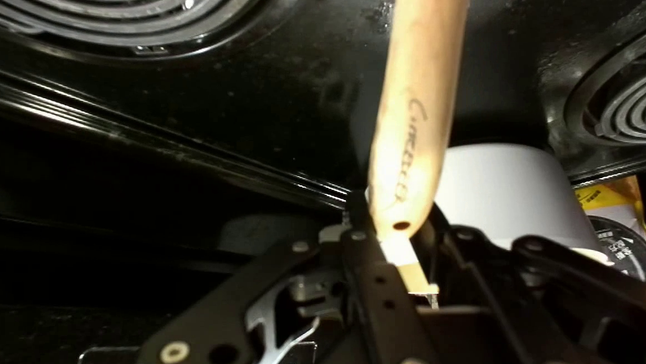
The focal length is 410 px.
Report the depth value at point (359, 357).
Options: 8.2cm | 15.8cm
8.2cm
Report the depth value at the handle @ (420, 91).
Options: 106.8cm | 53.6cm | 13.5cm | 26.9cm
13.5cm
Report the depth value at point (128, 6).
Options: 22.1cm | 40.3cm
22.1cm
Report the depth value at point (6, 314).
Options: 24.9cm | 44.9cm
24.9cm
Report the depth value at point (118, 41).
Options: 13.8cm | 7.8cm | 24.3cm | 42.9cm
24.3cm
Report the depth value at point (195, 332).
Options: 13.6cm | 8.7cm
8.7cm
